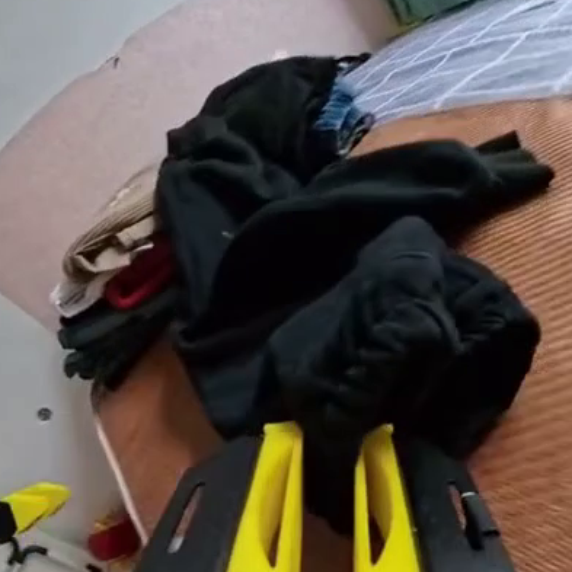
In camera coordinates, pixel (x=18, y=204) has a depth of 1.20 meters.
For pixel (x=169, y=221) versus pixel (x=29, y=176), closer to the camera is pixel (x=169, y=221).
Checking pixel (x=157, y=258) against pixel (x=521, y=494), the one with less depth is pixel (x=521, y=494).
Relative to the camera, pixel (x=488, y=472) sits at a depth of 0.19 meters.
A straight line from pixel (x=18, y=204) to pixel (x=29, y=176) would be 0.09 meters long.
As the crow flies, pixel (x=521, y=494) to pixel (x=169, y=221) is 0.48 meters.
